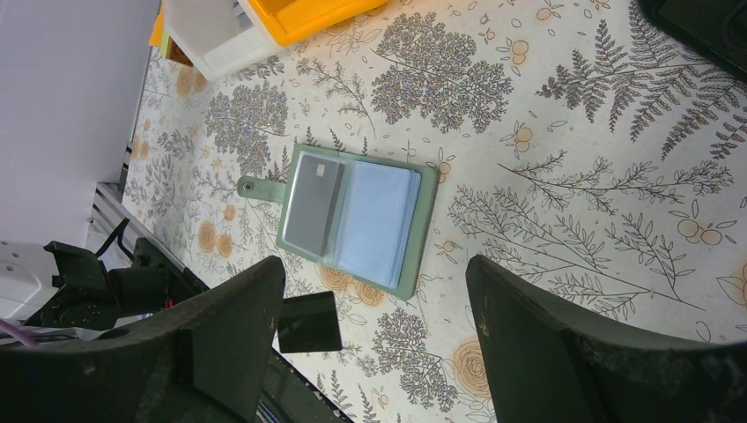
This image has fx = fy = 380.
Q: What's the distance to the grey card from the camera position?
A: 349 millimetres
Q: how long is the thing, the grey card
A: 88 millimetres
